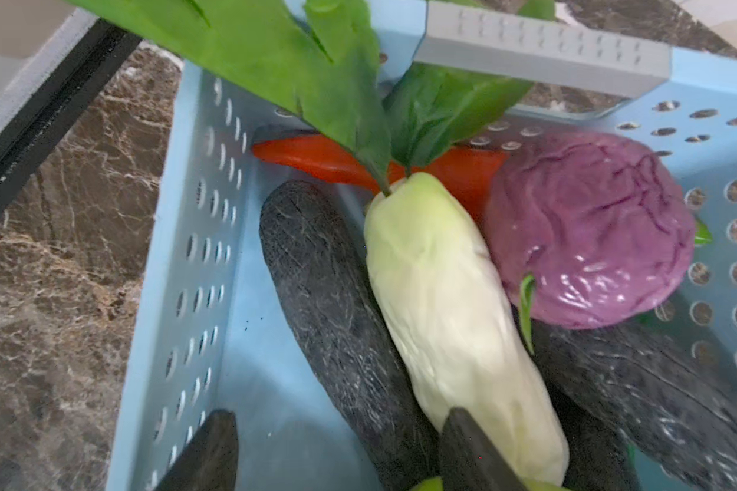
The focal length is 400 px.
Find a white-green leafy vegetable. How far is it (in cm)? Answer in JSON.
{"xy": [433, 276], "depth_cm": 12.2}
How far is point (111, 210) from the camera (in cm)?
17.9
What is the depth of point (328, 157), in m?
0.17
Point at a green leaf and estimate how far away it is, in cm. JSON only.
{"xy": [217, 15], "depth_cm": 9.0}
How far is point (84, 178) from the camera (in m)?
0.18
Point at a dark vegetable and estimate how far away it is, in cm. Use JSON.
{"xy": [622, 369], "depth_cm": 13.3}
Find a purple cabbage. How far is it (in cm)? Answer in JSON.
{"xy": [586, 217], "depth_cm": 11.0}
